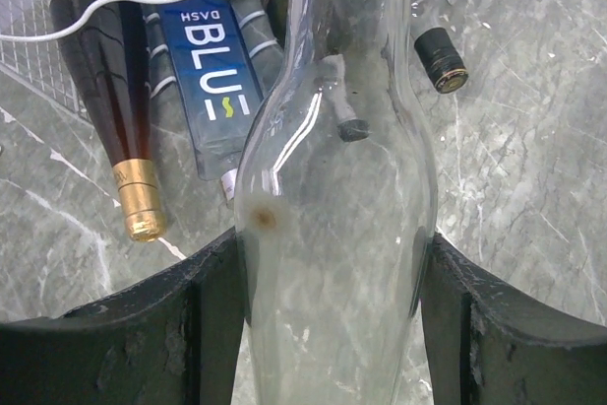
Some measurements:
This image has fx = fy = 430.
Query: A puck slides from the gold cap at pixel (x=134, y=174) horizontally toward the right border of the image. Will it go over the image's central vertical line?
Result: yes
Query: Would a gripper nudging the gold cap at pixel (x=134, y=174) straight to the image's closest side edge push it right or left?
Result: left
